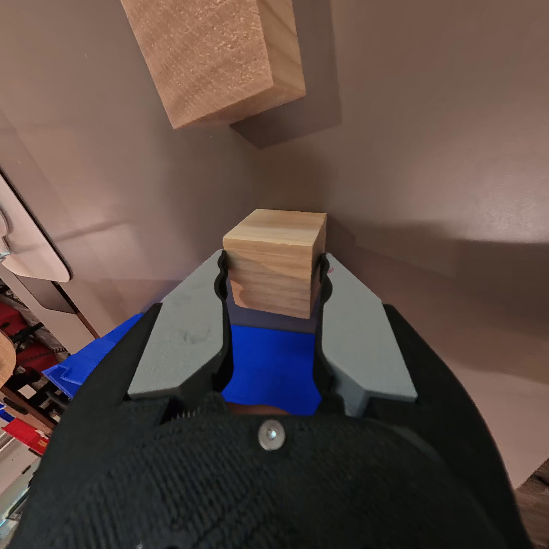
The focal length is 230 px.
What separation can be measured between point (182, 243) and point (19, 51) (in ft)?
0.553

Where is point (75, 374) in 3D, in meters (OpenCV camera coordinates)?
(-0.189, 0.094, 0.218)

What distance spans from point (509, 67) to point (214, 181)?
15.8 centimetres

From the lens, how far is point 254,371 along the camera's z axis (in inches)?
7.29

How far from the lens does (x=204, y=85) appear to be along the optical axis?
0.297ft

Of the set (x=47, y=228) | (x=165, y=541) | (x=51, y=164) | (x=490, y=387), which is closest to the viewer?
(x=165, y=541)

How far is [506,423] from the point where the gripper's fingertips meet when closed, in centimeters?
24.8

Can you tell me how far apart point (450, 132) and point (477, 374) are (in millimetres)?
178

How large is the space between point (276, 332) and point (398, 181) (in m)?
0.163

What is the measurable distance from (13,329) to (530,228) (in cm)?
445.3

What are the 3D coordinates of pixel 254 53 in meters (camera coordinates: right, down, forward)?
(-0.007, -0.077, 0.080)

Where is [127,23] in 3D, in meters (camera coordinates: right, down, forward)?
(-0.084, -0.143, 0.131)

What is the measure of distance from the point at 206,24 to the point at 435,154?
115mm

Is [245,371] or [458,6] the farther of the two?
[245,371]

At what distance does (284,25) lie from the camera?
0.095 metres

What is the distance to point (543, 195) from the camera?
0.366 ft

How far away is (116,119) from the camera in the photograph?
167 mm

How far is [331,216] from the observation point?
153mm

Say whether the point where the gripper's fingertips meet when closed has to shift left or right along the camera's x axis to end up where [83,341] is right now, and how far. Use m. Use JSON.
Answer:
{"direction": "left", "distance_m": 0.369}

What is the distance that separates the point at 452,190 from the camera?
0.403ft

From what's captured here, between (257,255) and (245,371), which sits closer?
(257,255)

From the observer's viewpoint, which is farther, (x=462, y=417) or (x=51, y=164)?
(x=51, y=164)

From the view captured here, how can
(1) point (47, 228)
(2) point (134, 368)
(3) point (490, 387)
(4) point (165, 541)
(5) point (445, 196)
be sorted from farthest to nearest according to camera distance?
(1) point (47, 228), (3) point (490, 387), (5) point (445, 196), (2) point (134, 368), (4) point (165, 541)

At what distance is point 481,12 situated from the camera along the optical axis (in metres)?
0.089

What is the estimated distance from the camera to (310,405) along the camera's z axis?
15.3cm

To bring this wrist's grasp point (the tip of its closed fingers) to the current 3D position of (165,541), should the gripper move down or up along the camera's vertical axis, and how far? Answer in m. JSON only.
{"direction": "down", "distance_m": 0.057}

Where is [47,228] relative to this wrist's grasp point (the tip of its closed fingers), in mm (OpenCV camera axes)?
(-271, -40, 122)
